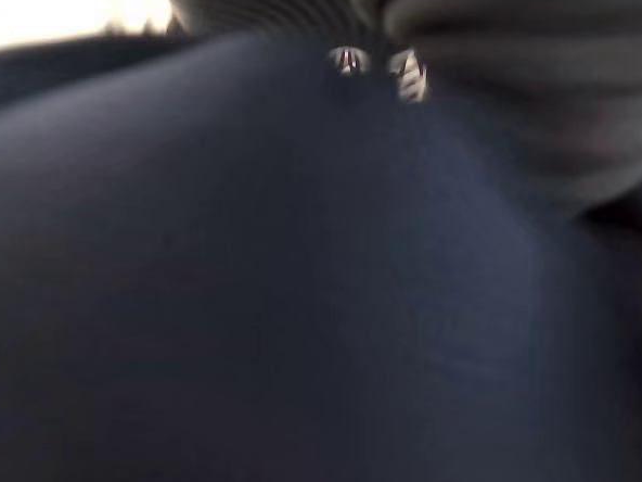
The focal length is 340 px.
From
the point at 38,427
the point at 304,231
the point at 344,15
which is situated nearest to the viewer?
the point at 38,427

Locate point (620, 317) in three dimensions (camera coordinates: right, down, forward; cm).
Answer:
(7.0, 1.8, 7.7)

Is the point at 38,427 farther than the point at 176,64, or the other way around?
the point at 176,64

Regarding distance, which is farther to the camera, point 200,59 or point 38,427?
point 200,59

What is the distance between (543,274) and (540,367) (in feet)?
0.075

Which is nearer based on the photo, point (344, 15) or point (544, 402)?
point (544, 402)

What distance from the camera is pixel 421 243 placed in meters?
0.079

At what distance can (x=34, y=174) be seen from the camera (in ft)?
0.243

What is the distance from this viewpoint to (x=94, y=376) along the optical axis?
0.056 meters

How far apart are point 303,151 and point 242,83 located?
2.5cm

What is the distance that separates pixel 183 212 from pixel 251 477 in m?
0.052

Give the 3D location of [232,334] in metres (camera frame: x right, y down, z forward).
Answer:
(-0.016, 0.017, 0.063)

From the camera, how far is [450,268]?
7.7 cm

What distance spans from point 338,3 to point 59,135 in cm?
8.7

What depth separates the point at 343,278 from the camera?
0.237 feet

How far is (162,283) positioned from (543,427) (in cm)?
7.7

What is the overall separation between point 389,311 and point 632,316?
59 mm

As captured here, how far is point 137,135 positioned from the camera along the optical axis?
82 millimetres

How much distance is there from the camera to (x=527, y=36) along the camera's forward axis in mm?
82

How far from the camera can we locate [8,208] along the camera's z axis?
0.228ft

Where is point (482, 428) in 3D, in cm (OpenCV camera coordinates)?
(2.9, 3.4, 6.0)

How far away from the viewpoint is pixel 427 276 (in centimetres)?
7.5

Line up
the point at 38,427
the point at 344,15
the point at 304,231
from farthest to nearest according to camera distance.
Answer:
1. the point at 344,15
2. the point at 304,231
3. the point at 38,427
